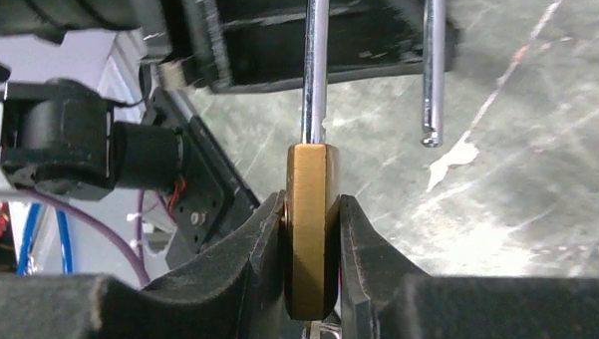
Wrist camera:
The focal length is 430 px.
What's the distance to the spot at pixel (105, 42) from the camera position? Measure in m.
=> Roughly 0.637m from the viewpoint.
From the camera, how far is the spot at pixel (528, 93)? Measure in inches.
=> Looks like 7.8in.
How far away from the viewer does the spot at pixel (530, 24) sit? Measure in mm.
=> It's about 201mm away.
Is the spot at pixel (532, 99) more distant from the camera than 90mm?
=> Yep
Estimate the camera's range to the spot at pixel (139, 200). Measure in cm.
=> 49.3cm, roughly.
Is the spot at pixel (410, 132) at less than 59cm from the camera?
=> Yep
